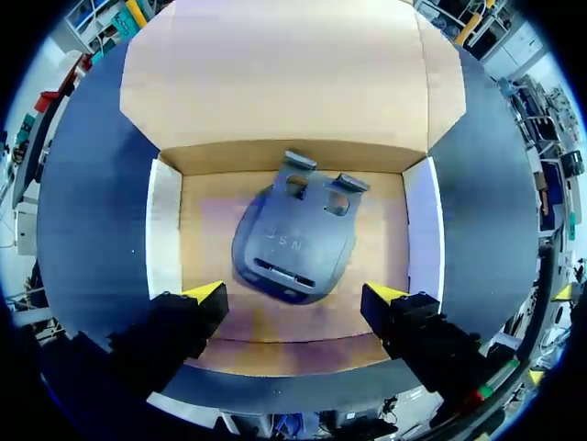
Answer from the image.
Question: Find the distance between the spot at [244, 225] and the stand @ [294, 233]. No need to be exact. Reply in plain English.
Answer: Measured in 3D, the distance from the spot at [244, 225] to the stand @ [294, 233] is 35 mm.

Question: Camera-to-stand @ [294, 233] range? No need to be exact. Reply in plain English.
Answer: Along the camera's viewing axis, the stand @ [294, 233] is 114 mm out.

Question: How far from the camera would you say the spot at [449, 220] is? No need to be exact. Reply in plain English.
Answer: The spot at [449, 220] sits 143 mm from the camera.

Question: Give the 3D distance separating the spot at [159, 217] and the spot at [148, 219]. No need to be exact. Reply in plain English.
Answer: Between the spot at [159, 217] and the spot at [148, 219], the distance is 11 mm.

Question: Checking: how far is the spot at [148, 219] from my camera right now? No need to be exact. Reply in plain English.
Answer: From the viewpoint of this photo, the spot at [148, 219] is 96 mm away.

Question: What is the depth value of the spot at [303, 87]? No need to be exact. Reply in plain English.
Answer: The camera's distance to the spot at [303, 87] comes out to 90 mm.

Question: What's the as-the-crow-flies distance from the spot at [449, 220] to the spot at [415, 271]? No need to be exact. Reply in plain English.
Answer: The spot at [449, 220] and the spot at [415, 271] sit about 70 mm from each other.

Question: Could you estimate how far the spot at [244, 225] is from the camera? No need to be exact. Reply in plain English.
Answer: The z-distance from the camera to the spot at [244, 225] is 125 mm.

